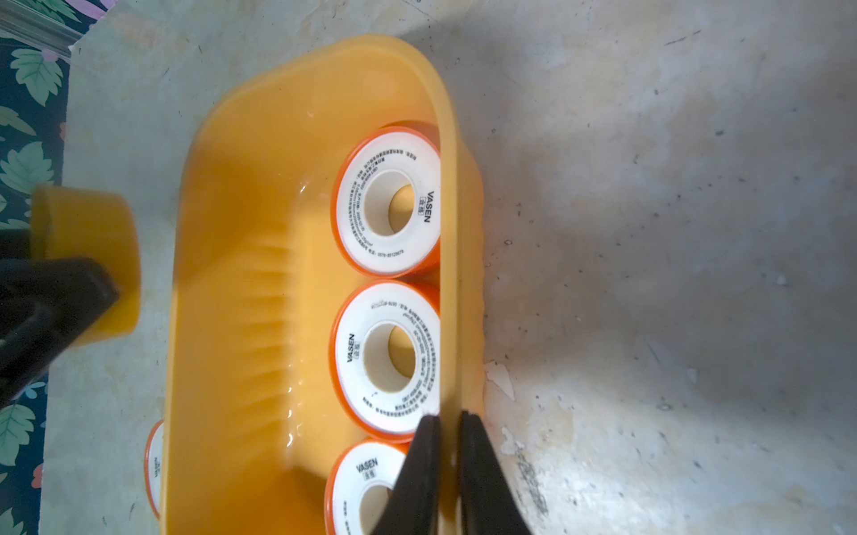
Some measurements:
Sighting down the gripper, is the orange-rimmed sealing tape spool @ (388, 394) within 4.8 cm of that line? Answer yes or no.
Yes.
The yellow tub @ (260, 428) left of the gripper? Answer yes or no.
Yes.
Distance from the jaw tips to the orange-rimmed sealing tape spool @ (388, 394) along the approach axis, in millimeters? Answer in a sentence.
Projected onto the approach axis, the distance from the fingertips to the orange-rimmed sealing tape spool @ (388, 394) comes to 28 mm.
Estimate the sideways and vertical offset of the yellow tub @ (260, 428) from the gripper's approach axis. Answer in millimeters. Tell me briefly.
You'd move 107 mm left and 73 mm down.
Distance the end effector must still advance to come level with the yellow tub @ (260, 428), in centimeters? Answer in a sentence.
Only counting the approach direction, the yellow tub @ (260, 428) is forward of the fingertip plane by 5.3 cm.
